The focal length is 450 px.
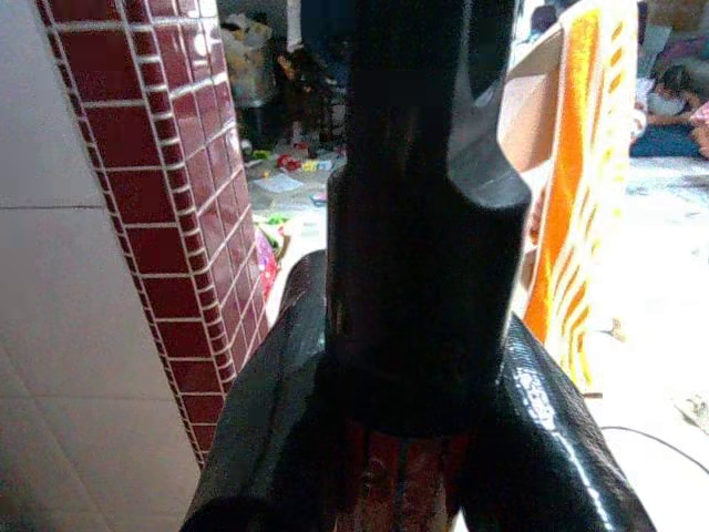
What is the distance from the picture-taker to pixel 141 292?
0.41 m

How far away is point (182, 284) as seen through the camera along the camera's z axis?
40.8cm

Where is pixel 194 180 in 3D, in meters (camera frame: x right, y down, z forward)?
(-0.135, -0.070, 0.374)

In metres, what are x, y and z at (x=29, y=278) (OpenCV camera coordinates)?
(-0.313, 0.014, 0.427)

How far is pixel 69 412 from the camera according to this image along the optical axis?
532 millimetres

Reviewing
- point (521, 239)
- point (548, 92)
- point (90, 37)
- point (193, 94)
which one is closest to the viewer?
point (521, 239)

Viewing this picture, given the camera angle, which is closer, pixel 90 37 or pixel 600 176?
pixel 90 37

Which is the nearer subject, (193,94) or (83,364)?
(193,94)

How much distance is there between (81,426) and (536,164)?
91.7 cm

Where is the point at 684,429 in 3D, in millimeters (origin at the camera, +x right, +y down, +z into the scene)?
(752, 381, 1026)

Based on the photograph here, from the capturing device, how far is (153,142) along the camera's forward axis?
33.9cm

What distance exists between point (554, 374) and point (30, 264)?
0.49 meters

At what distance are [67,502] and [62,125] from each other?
22.64 inches

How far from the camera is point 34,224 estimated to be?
39.4 centimetres

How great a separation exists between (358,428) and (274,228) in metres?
1.01

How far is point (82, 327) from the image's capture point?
455 mm

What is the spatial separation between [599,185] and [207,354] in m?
0.83

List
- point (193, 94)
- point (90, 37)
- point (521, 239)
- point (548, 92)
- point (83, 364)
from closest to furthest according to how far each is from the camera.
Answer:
1. point (521, 239)
2. point (90, 37)
3. point (193, 94)
4. point (83, 364)
5. point (548, 92)

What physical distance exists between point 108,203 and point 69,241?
2.72 inches

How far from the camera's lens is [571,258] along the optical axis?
3.173 feet

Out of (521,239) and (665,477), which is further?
(665,477)

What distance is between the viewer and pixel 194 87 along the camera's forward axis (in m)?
0.37

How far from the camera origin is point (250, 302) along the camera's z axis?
549mm
